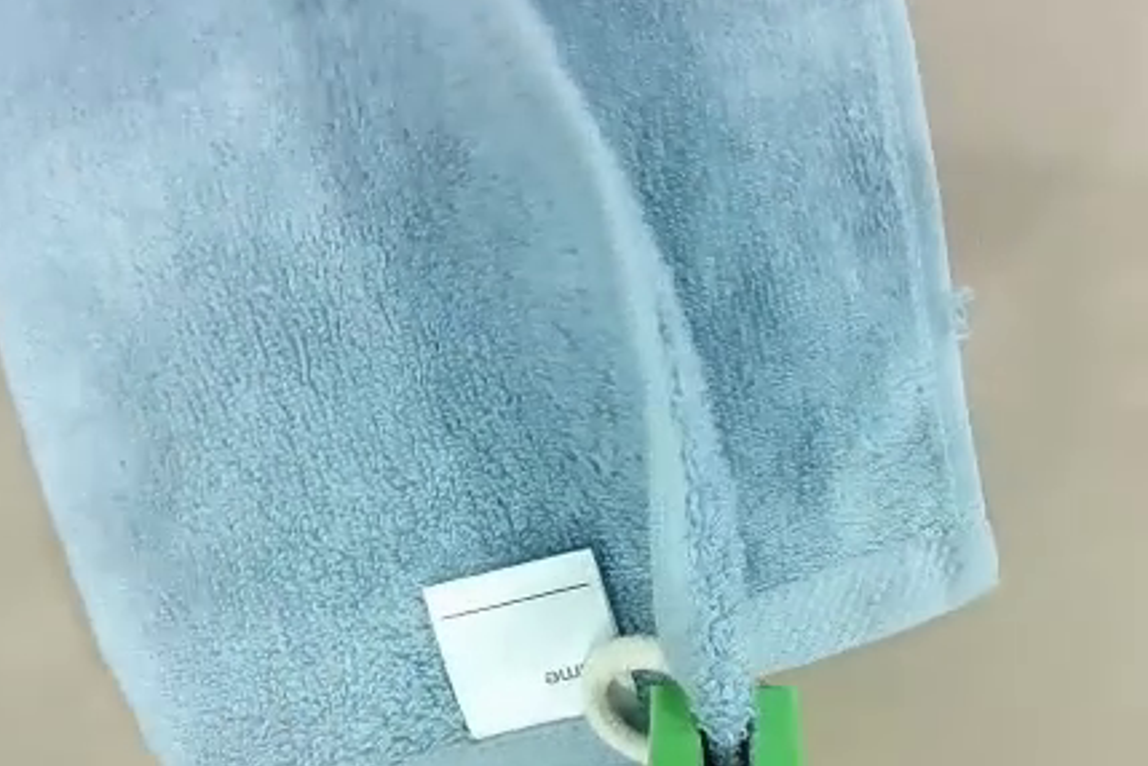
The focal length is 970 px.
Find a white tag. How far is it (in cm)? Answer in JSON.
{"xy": [520, 628], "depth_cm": 18.8}
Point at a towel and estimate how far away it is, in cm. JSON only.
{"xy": [450, 212], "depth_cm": 16.2}
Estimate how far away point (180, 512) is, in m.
0.172
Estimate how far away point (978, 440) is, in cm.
19.8
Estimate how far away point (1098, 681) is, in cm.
22.7
